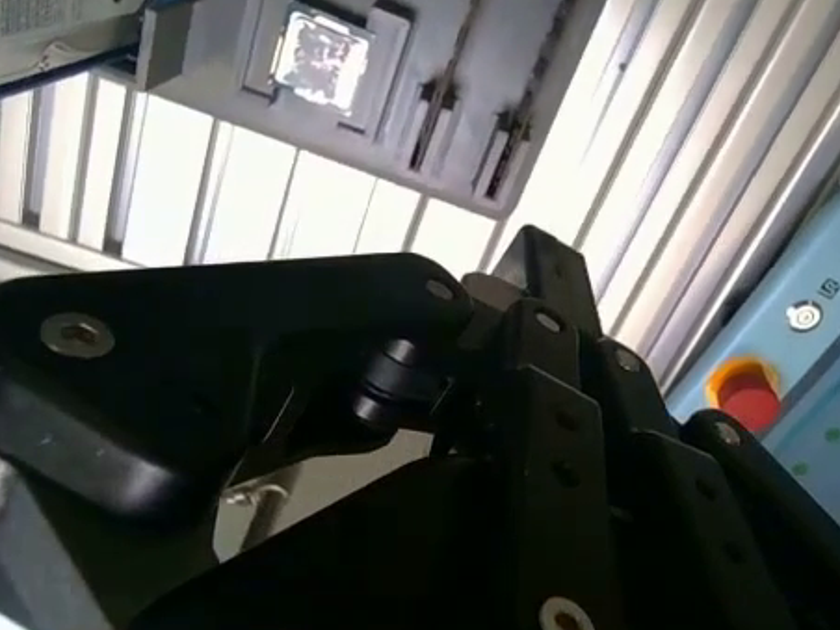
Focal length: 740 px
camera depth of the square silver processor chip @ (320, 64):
30.9 cm
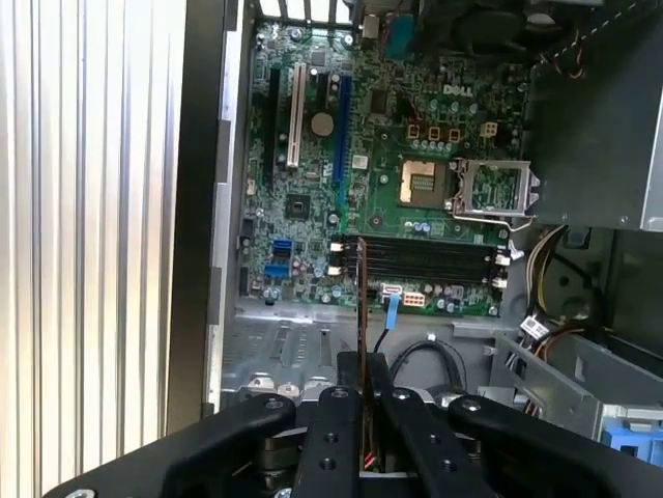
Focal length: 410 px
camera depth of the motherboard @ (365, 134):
36.5 cm
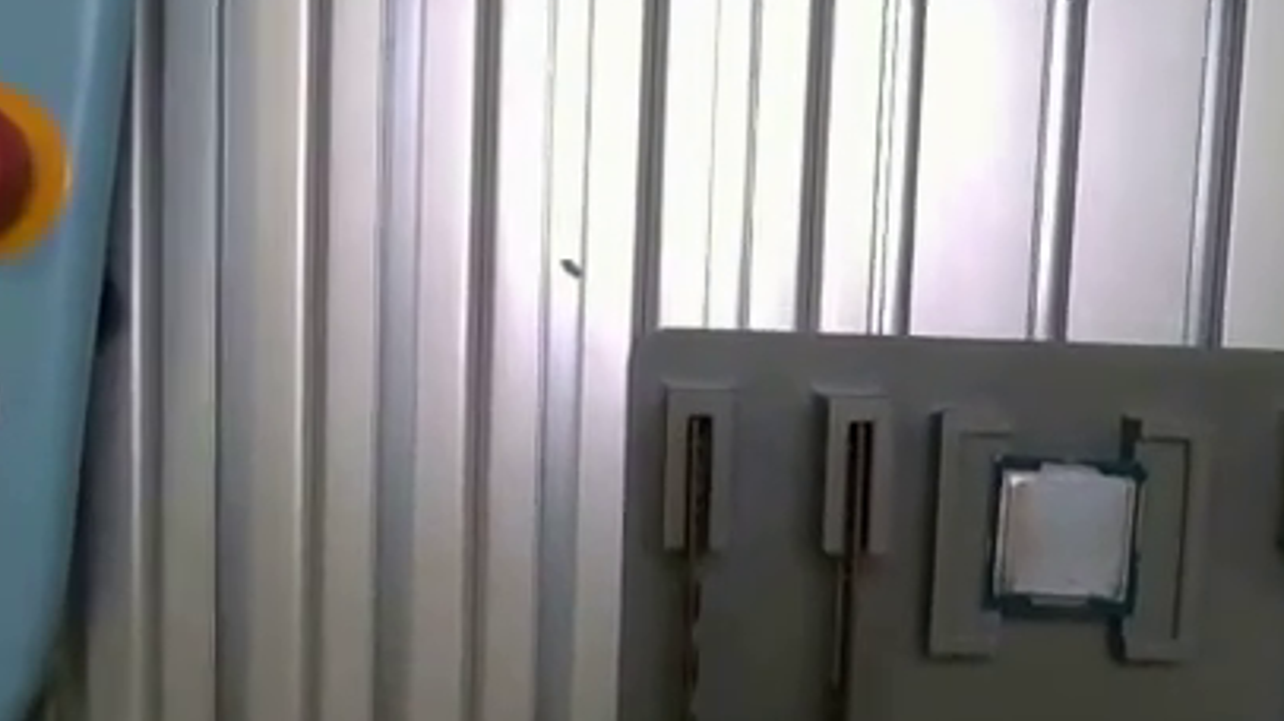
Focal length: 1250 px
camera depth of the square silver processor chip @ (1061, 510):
29.3 cm
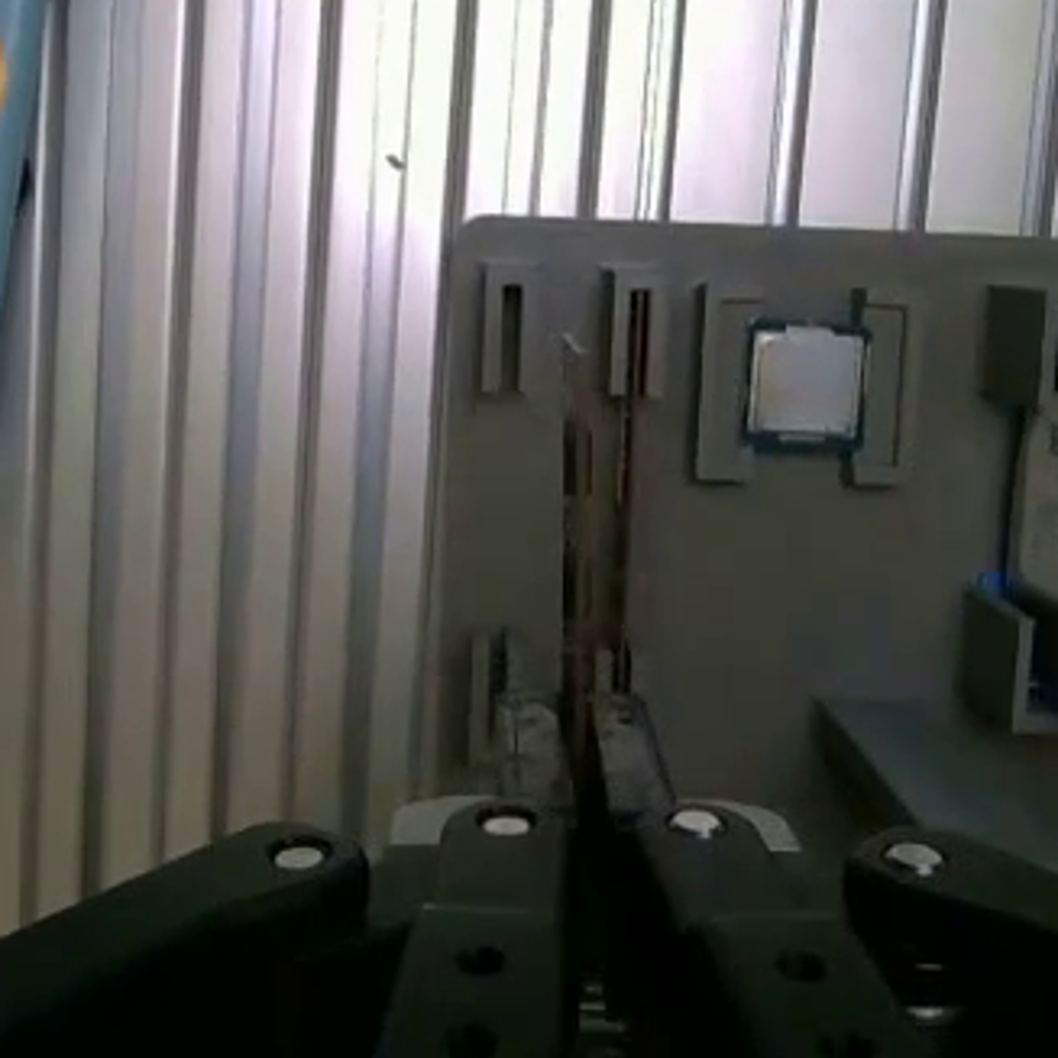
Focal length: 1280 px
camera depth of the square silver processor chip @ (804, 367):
36.8 cm
